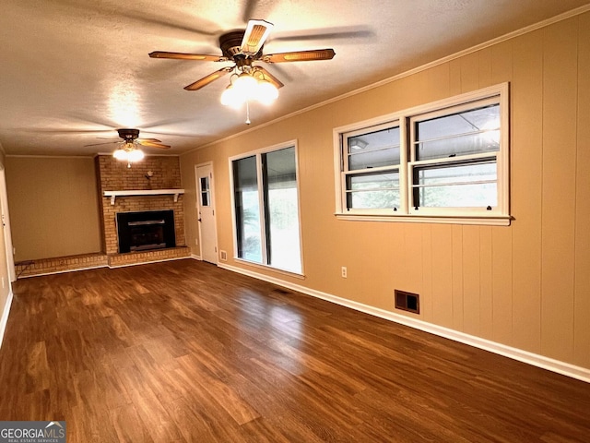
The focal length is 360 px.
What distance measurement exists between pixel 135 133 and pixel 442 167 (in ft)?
13.8

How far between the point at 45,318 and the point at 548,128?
514cm

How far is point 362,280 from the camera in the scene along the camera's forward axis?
12.7 ft

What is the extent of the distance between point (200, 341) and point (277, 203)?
99.1 inches

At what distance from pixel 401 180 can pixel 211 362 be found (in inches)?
90.5

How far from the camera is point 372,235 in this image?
12.2ft

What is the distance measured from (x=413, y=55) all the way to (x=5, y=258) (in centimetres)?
586

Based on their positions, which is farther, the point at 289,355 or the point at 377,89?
the point at 377,89

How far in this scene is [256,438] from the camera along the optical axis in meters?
1.92

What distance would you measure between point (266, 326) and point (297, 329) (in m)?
0.33

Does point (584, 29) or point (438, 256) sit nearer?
point (584, 29)

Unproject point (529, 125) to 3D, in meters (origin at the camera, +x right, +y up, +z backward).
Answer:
(1.63, 0.66, -2.50)

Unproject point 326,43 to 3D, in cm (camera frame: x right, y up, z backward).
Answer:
(23, 128, -260)

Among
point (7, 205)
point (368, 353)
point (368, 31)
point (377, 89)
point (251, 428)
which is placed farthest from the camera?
point (7, 205)

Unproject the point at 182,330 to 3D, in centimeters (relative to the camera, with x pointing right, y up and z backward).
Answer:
(-110, -107, -355)

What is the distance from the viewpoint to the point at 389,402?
2.20 meters

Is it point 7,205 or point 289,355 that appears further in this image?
point 7,205

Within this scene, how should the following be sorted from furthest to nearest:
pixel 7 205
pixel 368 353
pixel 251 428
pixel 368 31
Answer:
pixel 7 205 → pixel 368 353 → pixel 368 31 → pixel 251 428

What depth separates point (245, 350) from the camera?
120 inches

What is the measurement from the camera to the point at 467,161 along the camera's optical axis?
2924 millimetres

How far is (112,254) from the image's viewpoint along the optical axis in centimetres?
731

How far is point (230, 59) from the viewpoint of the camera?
8.09ft

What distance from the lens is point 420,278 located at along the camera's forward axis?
330 cm
